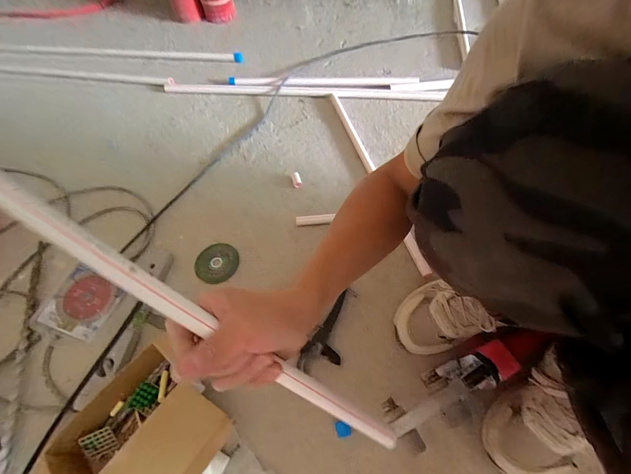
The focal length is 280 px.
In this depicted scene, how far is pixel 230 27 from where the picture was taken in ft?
3.386

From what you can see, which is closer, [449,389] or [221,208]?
[449,389]

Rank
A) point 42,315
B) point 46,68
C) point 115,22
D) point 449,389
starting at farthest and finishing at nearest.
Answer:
1. point 115,22
2. point 46,68
3. point 42,315
4. point 449,389

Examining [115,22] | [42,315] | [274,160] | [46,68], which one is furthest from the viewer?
[115,22]

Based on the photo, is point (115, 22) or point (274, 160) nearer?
point (274, 160)

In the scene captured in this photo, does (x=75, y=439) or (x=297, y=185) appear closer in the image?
(x=75, y=439)

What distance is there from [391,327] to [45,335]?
0.662m

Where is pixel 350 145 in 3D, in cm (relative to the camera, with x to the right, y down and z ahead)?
(9.8, -25.5, 79.0)

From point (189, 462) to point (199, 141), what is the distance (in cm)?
73.4

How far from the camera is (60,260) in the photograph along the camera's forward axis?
62.3cm

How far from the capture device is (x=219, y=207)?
68.8 centimetres

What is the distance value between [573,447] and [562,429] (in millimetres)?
24

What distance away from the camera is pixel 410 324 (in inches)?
19.61

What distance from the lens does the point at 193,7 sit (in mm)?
1091

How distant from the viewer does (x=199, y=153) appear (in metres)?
0.780

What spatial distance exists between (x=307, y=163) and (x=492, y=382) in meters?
0.604

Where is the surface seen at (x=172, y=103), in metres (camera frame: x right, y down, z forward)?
(-0.447, -0.418, 0.886)

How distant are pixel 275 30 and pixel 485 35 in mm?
1140

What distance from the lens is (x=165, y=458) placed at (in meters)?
0.397

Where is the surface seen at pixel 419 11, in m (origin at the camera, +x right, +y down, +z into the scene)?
(0.439, -0.957, 1.199)

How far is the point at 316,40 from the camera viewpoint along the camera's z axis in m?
1.109

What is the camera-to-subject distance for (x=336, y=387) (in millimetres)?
474

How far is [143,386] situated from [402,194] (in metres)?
0.495
